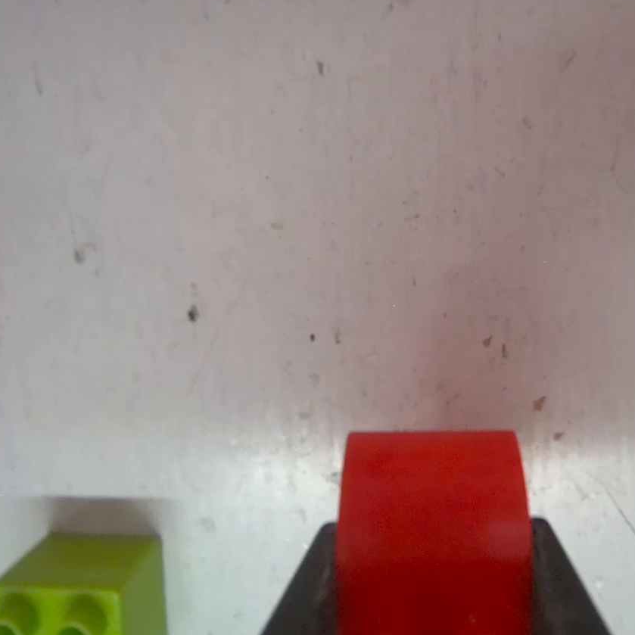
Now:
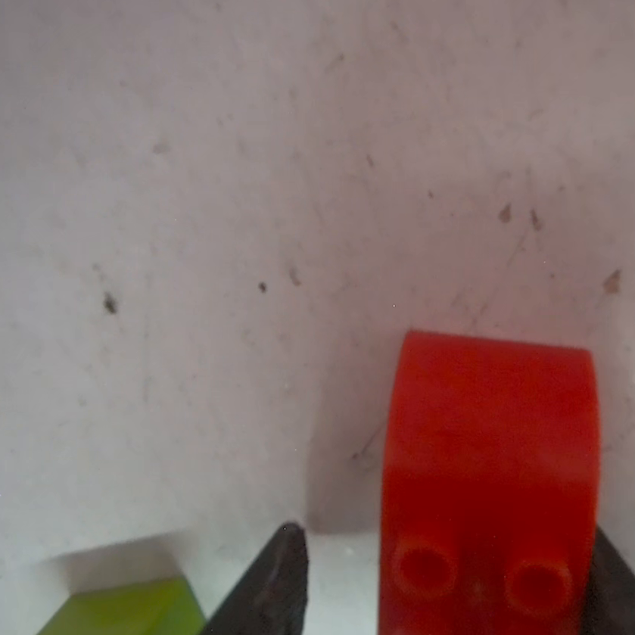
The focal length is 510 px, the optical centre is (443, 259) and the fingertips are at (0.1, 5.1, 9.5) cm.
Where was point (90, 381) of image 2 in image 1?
[150, 364]
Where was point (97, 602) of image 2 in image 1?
[77, 543]
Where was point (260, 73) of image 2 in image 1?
[362, 206]
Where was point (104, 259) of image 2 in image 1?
[202, 282]
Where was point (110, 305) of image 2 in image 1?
[192, 314]
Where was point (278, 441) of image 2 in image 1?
[282, 448]
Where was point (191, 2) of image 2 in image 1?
[333, 150]
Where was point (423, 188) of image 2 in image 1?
[441, 309]
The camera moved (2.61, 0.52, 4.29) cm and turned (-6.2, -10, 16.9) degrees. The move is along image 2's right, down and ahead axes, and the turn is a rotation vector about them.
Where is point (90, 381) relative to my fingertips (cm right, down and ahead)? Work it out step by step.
In image 1: (150, 364)
Lens distortion: small
Corrected for the turn = (150, 364) rotated by (6.2, 10, -16.9) degrees = (293, 363)
Shift in x = 293 - 90 = 203 px
Pixels from centre = 293 - 443 = -150 px
Depth = (focal length × move right - pixels from centre × move ahead) / shift = (510 × 2.61 - (-150) × 4.29) / 203 = (1331.1 - (-643.5)) / 203 = 1974.6 / 203 = 9.7 cm
Right of the camera = (x - centre x) × depth / focal length = (90 - 443) × 9.7 / 510 = -6.7 cm
Down from the camera = (y - centre y) × depth / focal length = (381 - 259) × 9.7 / 510 = 2.3 cm
Offset = (right, down, depth) - fingertips = (-6.7, 2.3, 9.7) - (0.1, 5.1, 9.5) = (-6.8, -2.8, 0.2) cm
If I closed now, would that point be between the fingertips? no
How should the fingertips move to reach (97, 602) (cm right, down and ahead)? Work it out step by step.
In image 1: (77, 543)
Lens distortion: small
Corrected for the turn = (77, 543) rotated by (6.2, 10, -16.9) degrees = (287, 523)
Shift in x = 287 - 97 = 190 px
Pixels from centre = 287 - 443 = -156 px
Depth = (focal length × move right - pixels from centre × move ahead) / shift = (510 × 2.61 - (-156) × 4.29) / 190 = (1331.1 - (-669.24)) / 190 = 2000.34 / 190 = 10.5 cm
Right of the camera ≈ -7.1 cm
Down from the camera ≈ 6.6 cm
Offset = (right, down, depth) - fingertips = (-7.1, 6.6, 10.5) - (0.1, 5.1, 9.5) = (-7.2, 1.5, 1.0) cm
If I closed now, would that point be between the fingertips? no
